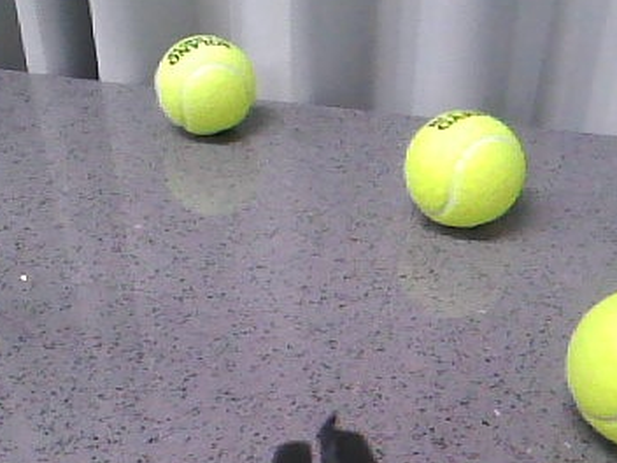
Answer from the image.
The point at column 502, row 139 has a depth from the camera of 47.4 cm.
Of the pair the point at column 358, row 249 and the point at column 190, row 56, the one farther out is the point at column 190, row 56.
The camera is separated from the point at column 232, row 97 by 58.3 cm.
